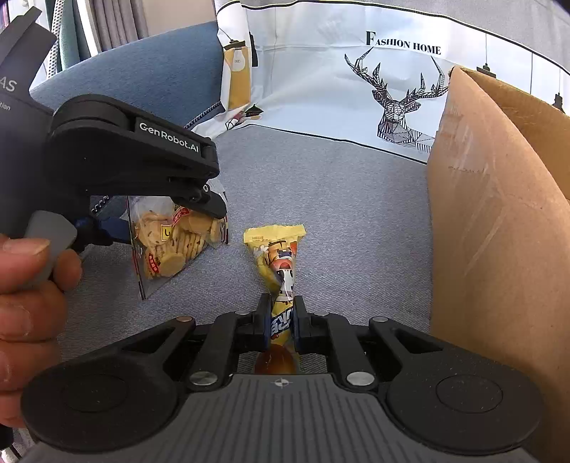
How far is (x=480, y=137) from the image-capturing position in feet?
0.393

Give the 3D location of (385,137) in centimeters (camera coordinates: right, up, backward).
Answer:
(14.1, 13.8, -32.6)

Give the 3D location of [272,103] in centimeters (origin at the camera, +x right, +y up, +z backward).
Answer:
(-1.7, 23.0, -41.1)

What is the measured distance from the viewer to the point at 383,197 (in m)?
0.246

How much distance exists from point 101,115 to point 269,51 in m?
0.437

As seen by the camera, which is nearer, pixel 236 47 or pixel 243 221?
pixel 243 221

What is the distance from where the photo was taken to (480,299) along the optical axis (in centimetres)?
9.7

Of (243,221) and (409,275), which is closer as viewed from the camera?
(409,275)

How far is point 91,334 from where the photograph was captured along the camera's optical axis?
0.522 feet

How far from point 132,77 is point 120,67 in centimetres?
2.2

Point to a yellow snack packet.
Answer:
(276, 249)

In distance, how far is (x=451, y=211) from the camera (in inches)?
6.59

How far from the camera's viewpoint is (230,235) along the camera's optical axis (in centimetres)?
22.1

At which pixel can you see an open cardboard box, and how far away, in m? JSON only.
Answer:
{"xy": [499, 214], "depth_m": 0.093}

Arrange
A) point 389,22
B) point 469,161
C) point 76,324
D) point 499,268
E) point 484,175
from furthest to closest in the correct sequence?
point 389,22 → point 76,324 → point 469,161 → point 484,175 → point 499,268

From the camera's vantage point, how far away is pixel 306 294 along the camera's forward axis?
0.603 feet

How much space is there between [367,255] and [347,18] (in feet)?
1.333

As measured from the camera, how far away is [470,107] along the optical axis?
0.135 m

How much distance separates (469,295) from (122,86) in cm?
33.3
